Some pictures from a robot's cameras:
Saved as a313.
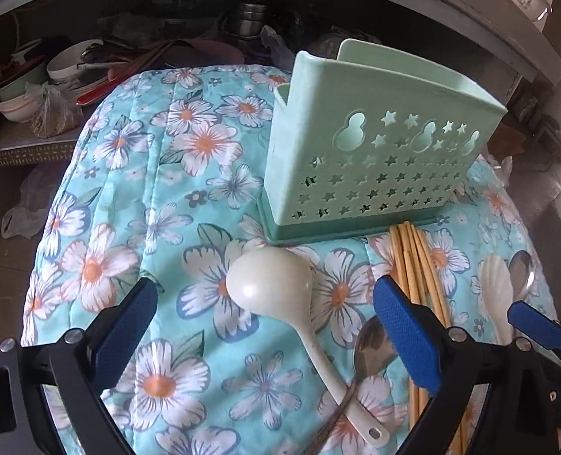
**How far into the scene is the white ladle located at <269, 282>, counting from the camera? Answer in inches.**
Estimated at 6.8 inches.

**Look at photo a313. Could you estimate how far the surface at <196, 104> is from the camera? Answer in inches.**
Close to 10.7 inches.

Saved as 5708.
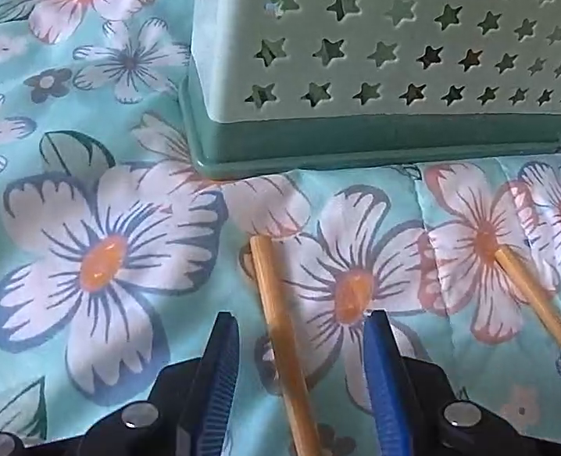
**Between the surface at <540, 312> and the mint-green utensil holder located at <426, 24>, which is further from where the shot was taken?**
The surface at <540, 312> is further.

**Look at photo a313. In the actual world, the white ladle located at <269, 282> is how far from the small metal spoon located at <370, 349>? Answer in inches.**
Roughly 3.5 inches.

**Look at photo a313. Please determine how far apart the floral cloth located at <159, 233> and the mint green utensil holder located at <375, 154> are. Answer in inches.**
~6.3 inches

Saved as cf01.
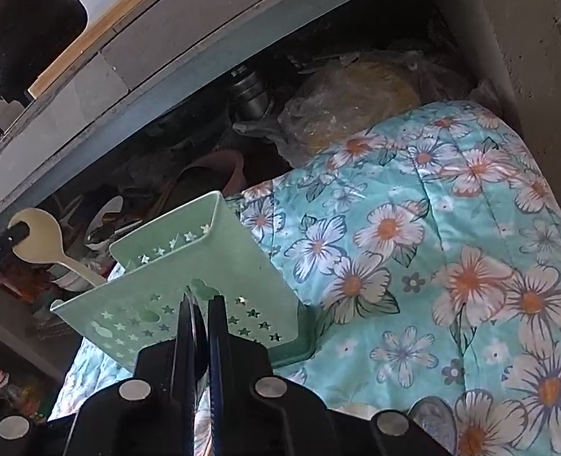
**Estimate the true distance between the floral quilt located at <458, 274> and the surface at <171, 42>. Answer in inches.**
Around 12.8 inches.

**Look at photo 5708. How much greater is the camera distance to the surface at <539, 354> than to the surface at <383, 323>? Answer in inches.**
About 1.4 inches further away.

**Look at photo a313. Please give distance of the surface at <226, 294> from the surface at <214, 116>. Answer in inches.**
I get 7.3 inches.

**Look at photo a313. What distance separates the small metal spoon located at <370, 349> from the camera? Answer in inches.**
Looks like 6.9 inches.

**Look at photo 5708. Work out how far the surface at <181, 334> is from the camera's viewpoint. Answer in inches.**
5.2 inches or so.

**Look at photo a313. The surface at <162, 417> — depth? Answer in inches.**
Depth: 4.8 inches.

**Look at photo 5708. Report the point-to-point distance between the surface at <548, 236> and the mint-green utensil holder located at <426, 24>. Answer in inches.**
Approximately 4.1 inches.

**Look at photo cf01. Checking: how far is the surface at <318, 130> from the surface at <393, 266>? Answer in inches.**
Close to 11.8 inches.

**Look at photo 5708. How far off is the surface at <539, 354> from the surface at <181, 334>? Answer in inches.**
Close to 4.9 inches.

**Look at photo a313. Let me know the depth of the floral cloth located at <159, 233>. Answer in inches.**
Approximately 7.2 inches.

